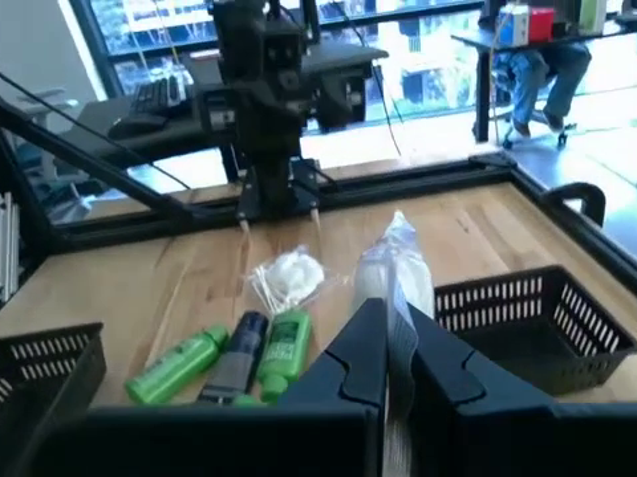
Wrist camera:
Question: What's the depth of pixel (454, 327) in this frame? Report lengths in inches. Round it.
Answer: Pixel (454, 327) sits about 16 in away.

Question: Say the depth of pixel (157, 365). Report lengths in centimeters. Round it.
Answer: Close to 40 cm.

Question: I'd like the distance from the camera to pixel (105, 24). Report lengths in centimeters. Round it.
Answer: About 331 cm.

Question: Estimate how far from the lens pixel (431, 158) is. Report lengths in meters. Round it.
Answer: Roughly 0.75 m.

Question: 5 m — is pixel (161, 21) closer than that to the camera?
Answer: yes

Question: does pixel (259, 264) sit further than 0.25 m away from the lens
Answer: yes

